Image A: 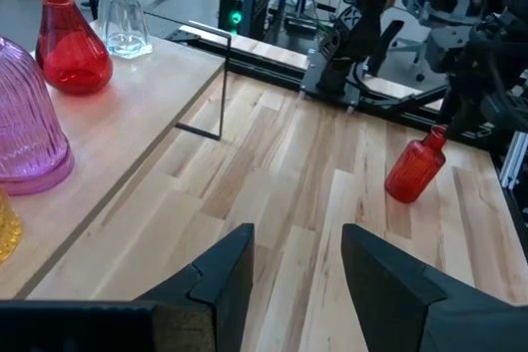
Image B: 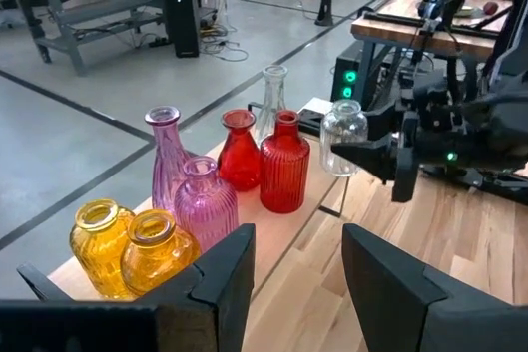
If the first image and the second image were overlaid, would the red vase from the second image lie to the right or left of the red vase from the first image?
Left

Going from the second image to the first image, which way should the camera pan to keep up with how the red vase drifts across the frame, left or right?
Right

